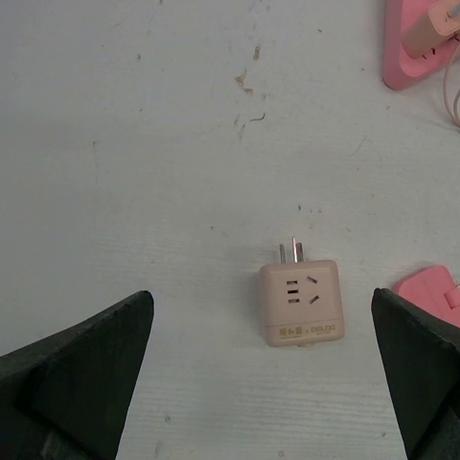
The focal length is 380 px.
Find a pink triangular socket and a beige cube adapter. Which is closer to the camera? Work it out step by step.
Pink triangular socket: at (437, 299), depth ≈ 31.6 cm
Beige cube adapter: at (300, 302), depth ≈ 25.9 cm
Compare the depths: 25.9 < 31.6
Closer to the camera: beige cube adapter
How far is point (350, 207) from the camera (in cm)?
33.6
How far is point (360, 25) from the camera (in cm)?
37.2
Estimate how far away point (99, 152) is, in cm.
31.5
